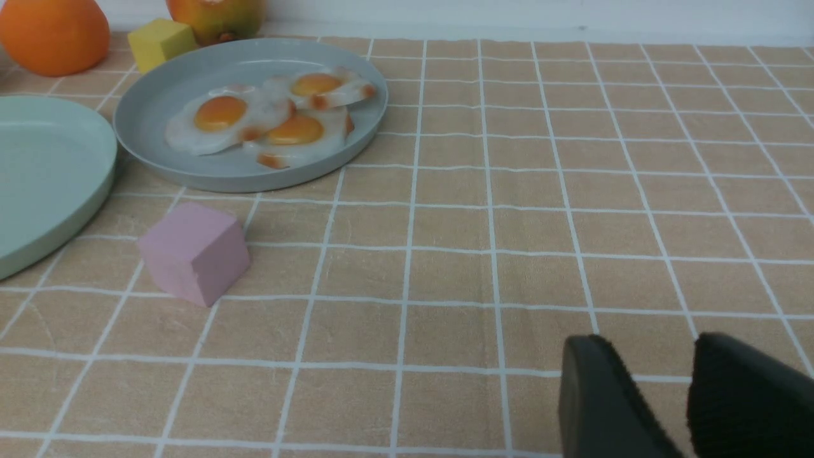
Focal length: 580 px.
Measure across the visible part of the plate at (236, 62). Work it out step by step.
True span: about 18.2 cm
Edge pixels: (116, 131), (387, 99)
Span in pixels = sqrt((387 - 116)^2 + (131 - 99)^2) = 273 px
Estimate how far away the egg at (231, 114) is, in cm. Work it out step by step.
True span: about 8.5 cm
Edge pixels: (165, 139), (283, 96)
Span in pixels = sqrt((283 - 165)^2 + (139 - 96)^2) = 126 px
Distance = focal length * true span / span in pixels = 580 * 8.5 / 126 = 39.1 cm
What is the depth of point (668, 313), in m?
0.29
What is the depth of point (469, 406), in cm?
25.3
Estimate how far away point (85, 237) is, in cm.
33.1
